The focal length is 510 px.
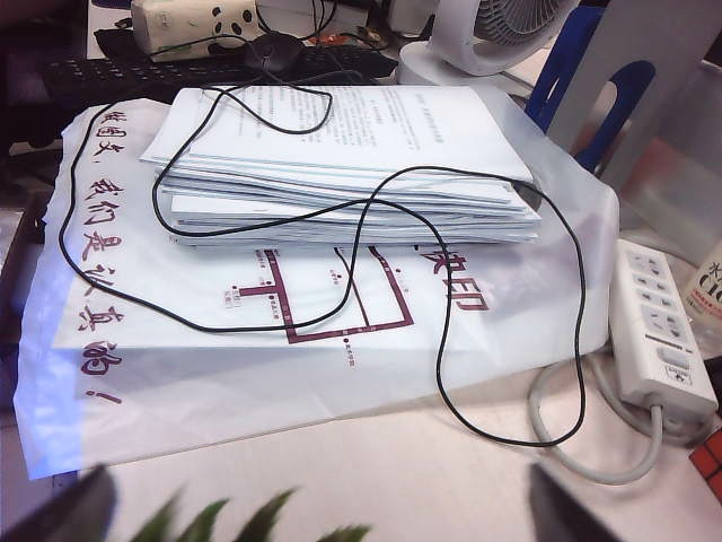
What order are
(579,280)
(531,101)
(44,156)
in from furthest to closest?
(44,156), (531,101), (579,280)

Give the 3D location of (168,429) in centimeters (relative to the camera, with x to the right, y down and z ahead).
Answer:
(-12.3, 9.9, 31.8)

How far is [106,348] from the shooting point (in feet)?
1.092

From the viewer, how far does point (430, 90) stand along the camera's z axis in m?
0.580

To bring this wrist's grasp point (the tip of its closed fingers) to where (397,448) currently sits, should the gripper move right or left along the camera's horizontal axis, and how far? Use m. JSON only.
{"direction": "right", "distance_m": 0.028}

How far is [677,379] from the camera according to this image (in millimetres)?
364

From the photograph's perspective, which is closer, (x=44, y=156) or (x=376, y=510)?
(x=376, y=510)

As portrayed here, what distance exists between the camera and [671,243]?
0.574 m

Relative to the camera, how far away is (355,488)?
31.1 cm

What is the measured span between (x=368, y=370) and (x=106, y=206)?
0.247m

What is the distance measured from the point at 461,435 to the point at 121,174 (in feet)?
1.140

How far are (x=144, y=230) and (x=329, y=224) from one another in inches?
5.60

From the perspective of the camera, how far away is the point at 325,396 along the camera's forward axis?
1.134ft

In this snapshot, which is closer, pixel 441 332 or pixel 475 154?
pixel 441 332

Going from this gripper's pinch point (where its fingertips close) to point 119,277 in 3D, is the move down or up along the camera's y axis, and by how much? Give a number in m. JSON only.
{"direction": "up", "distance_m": 0.032}

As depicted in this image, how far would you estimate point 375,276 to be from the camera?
16.00 inches

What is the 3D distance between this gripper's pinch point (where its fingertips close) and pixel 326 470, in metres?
0.237

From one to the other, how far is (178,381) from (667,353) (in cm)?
34.9

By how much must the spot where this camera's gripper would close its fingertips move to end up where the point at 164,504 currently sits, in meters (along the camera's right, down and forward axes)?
(-0.104, 0.093, 0.190)

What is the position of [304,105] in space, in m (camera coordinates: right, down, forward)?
(-0.062, -0.159, 0.498)

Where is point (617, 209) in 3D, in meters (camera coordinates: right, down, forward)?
(0.228, -0.055, 0.471)

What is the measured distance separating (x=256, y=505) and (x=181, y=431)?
0.067 meters

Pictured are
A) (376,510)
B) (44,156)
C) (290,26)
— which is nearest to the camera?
(376,510)

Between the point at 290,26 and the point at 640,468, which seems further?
the point at 290,26

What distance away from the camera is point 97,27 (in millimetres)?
745

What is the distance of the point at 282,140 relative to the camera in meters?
0.443

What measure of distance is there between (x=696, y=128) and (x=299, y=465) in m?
0.528
